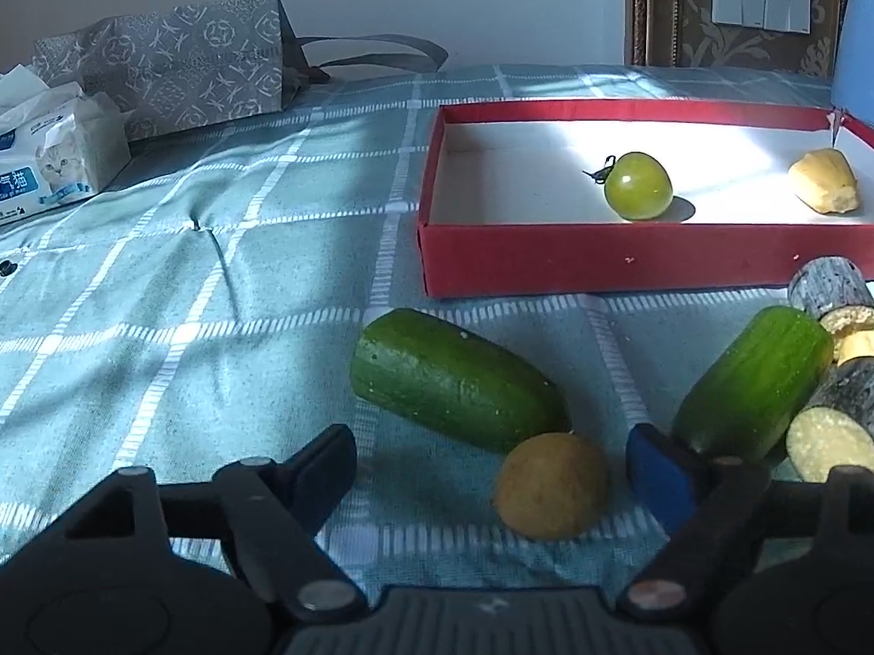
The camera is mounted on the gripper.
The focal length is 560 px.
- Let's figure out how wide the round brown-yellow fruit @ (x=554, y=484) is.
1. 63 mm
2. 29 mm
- 2
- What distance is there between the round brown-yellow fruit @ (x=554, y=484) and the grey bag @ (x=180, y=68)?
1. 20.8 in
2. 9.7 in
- 1
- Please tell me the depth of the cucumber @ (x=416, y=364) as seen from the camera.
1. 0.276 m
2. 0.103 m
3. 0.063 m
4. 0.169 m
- 4
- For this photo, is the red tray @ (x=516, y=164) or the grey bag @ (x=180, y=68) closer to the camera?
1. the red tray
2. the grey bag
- 1
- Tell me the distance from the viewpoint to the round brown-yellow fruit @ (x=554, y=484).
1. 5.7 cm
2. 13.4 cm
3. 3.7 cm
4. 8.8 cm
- 2
